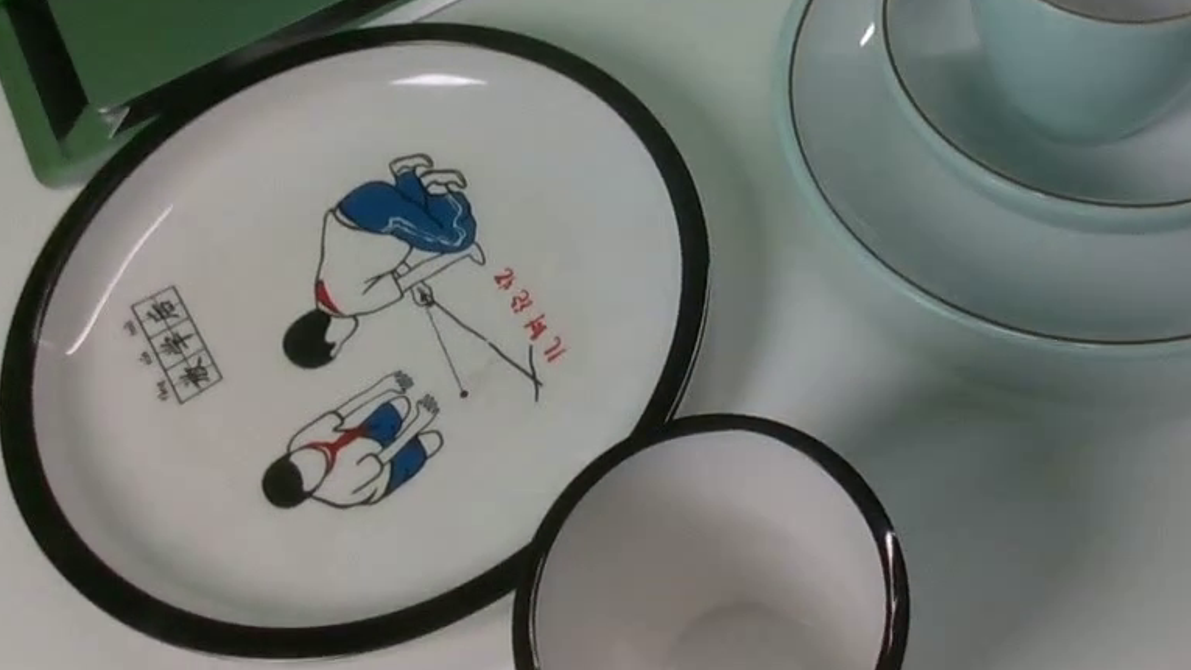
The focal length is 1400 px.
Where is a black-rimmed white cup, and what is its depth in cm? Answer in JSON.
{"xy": [723, 564], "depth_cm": 32.4}
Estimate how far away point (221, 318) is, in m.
0.39
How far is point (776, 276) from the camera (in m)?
0.40
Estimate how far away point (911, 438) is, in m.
0.37
